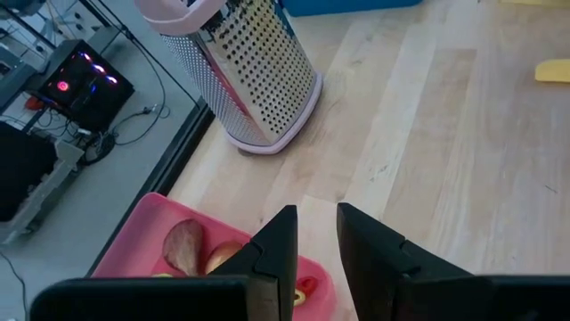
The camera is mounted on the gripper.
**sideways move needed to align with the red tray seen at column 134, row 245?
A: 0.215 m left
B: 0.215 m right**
A: 0.215 m left

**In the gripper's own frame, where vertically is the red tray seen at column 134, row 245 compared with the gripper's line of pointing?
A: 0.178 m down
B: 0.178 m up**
A: 0.178 m down

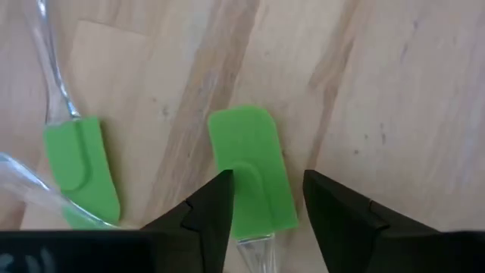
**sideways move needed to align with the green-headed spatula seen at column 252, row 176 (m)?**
0.007 m left

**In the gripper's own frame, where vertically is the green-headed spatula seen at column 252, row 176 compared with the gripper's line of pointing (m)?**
0.004 m up

